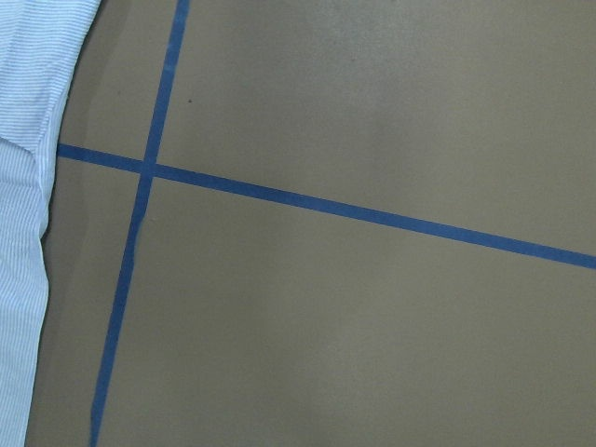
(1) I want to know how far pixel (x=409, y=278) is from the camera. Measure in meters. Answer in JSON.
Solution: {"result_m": 0.334}
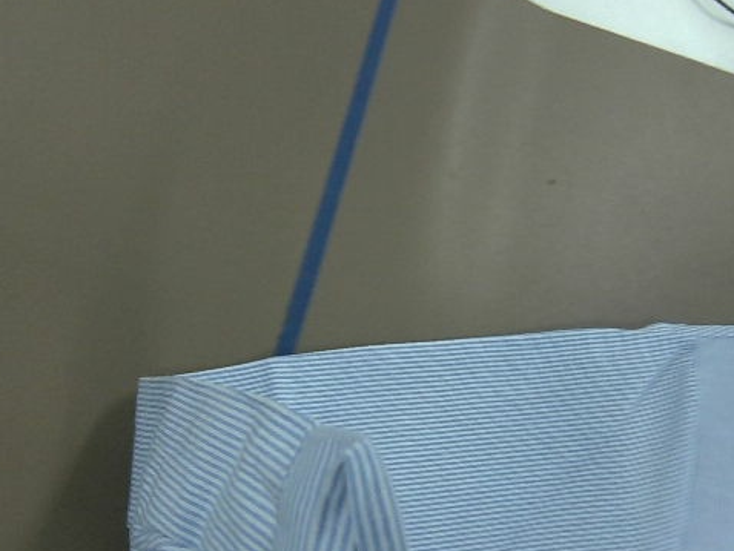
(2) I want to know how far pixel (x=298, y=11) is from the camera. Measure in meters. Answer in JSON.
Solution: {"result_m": 0.418}
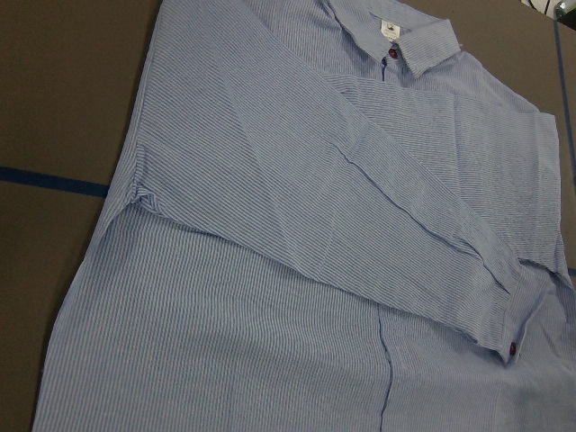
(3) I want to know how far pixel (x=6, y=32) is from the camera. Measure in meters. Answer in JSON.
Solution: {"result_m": 0.306}
